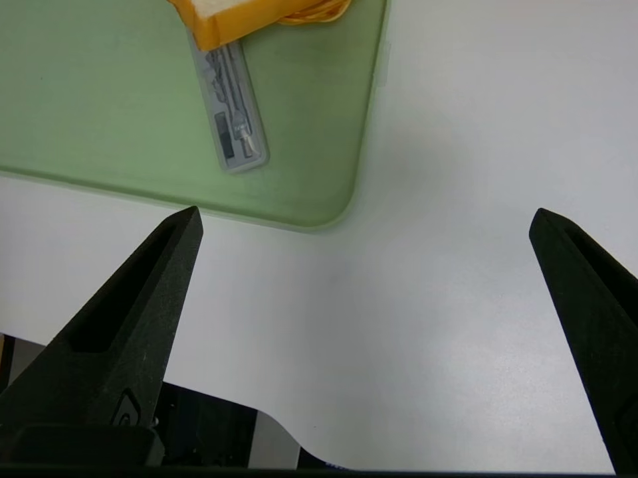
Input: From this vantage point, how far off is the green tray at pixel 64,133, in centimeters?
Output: The green tray at pixel 64,133 appears at a camera distance of 36.7 centimeters.
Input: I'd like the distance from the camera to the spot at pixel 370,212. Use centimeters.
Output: Along the camera's viewing axis, the spot at pixel 370,212 is 30.6 centimeters out.
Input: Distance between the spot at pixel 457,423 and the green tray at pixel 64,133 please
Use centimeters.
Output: The estimated distance from the green tray at pixel 64,133 to the spot at pixel 457,423 is 38.5 centimeters.
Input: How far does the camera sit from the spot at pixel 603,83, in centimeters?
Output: The depth of the spot at pixel 603,83 is 26.9 centimeters.
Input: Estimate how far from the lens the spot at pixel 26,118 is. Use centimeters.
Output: The camera sees the spot at pixel 26,118 at a depth of 37.7 centimeters.
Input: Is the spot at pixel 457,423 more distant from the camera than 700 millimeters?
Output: nope
